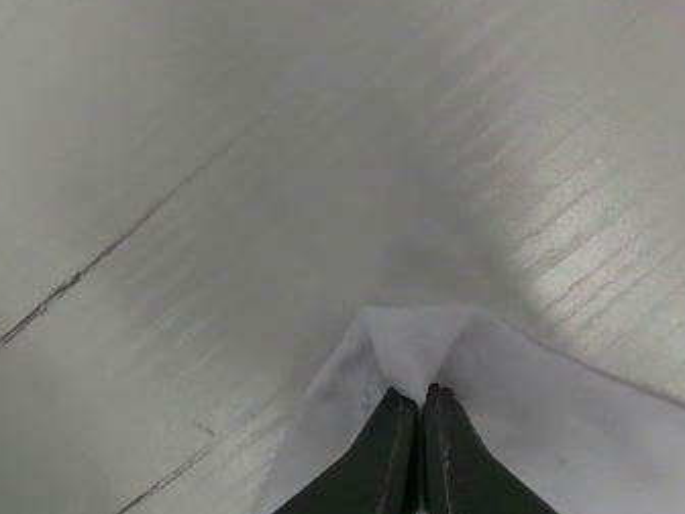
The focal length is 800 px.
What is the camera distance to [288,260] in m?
0.152

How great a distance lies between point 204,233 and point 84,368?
36 mm

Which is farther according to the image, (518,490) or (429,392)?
(429,392)

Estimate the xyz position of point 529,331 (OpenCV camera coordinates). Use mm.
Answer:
(35, 14, 149)

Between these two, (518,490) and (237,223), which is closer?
(518,490)

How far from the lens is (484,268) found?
14.8 centimetres

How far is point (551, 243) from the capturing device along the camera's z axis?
0.478ft

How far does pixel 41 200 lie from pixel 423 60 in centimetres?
7.5

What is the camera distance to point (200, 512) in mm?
161

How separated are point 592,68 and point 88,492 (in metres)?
0.127

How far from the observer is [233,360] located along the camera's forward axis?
6.14 inches

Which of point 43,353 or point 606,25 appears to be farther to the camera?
point 43,353

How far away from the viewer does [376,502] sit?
0.089 meters

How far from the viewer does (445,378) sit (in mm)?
151

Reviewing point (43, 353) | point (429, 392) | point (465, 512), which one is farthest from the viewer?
point (43, 353)

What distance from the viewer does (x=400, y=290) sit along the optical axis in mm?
150

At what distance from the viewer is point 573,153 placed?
14.3 centimetres

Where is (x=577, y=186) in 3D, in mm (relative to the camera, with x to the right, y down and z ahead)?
(43, -13, 144)

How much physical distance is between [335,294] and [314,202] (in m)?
0.017

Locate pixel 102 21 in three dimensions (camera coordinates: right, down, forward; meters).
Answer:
(-0.042, -0.041, 0.150)

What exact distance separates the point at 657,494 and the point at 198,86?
11.7 cm

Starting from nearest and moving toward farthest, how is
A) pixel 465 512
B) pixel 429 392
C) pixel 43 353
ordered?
1. pixel 465 512
2. pixel 429 392
3. pixel 43 353
